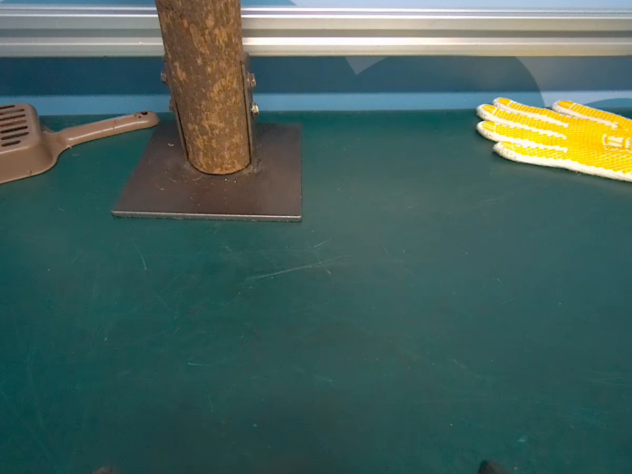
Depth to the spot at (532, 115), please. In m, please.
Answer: That's 0.359 m.
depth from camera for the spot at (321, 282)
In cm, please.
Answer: It's roughly 22.3 cm from the lens.
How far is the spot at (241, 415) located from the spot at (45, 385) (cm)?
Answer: I'd say 10.4 cm.
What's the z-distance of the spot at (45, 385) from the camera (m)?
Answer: Close to 0.171 m.
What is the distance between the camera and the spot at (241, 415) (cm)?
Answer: That's 16.5 cm.
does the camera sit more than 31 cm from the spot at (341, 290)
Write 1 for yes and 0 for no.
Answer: 0
